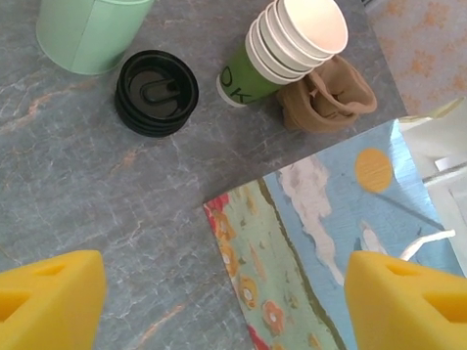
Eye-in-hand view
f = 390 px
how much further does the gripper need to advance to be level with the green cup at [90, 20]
0.297 meters
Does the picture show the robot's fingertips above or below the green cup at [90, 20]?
below
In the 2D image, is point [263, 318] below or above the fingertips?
below
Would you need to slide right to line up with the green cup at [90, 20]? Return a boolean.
false
